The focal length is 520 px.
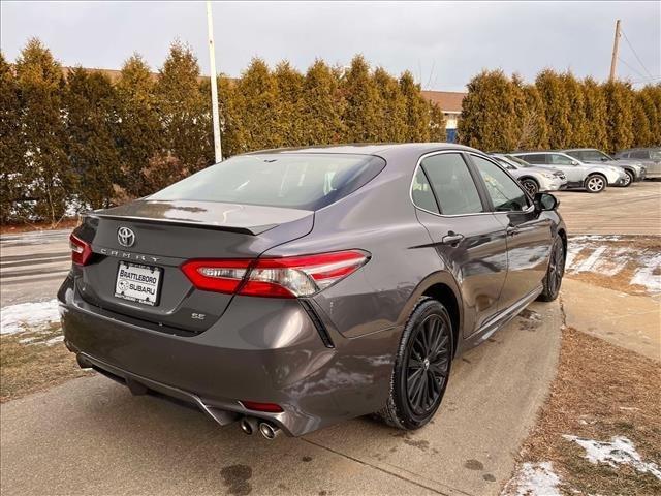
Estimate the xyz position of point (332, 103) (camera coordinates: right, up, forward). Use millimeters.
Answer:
(53, 4909, 17578)

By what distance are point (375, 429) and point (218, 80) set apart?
14.4 meters

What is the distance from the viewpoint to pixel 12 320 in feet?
16.4

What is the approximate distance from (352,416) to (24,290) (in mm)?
5381

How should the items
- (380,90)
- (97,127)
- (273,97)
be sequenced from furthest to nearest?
(380,90)
(273,97)
(97,127)

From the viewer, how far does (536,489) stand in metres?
2.37

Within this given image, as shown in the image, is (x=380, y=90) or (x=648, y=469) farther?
(x=380, y=90)

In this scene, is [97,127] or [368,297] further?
[97,127]

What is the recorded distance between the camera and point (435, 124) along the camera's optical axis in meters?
21.5

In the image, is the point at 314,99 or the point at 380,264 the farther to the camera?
the point at 314,99

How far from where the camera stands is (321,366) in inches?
86.6

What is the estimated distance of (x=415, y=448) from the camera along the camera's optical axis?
108 inches

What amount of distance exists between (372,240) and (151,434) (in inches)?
67.4

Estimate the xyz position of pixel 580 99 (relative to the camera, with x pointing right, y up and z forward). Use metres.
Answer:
(12.39, 7.33, 25.53)

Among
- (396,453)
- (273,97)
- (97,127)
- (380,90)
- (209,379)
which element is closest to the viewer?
(209,379)

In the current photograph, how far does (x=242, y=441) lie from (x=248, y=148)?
13.7 m

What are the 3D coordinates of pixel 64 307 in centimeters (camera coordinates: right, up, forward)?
(-146, -33, 283)

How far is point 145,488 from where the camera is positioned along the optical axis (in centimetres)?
247

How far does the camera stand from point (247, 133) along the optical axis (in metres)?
15.7

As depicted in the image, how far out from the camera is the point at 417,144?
3.52 m

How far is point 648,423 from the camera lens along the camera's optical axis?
116 inches

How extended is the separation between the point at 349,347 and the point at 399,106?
60.2 feet

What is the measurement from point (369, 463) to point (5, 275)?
21.9 ft
